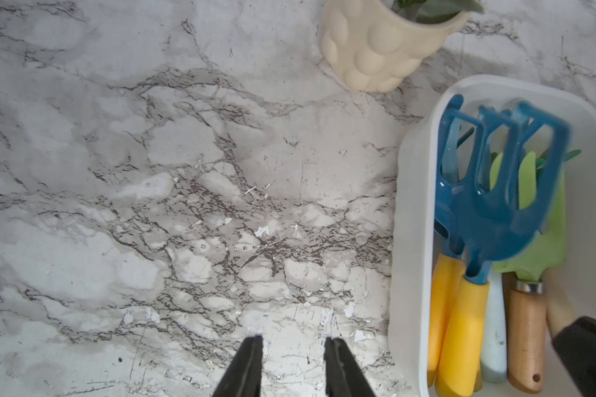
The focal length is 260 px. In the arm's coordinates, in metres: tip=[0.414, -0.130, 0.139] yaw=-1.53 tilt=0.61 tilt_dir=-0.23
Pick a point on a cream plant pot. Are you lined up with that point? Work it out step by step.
Cream plant pot: at (376, 46)
Spot straight below the gripper: (266, 286)
Gap right in the image: about 0.071 m
Gap up in the image: about 0.164 m
Image right, in the arm's axes = (cos(yaw), sin(yaw)) = (cos(-1.53), sin(-1.53)) = (0.041, -0.999)
Image up, in the arm's axes = (-sin(yaw), cos(yaw)) = (0.999, 0.041)
Move = gap right * image right + gap up * image up = 0.071 * (0.041, -0.999) + 0.164 * (0.999, 0.041) = (0.167, -0.064) m
Goal = tip + move = (0.414, -0.130) + (0.167, -0.064) = (0.581, -0.194) m
Length of the move = sqrt(0.167^2 + (-0.064)^2) = 0.179 m
Lined up (within 0.02 m)? 0.179 >= 0.02, so no
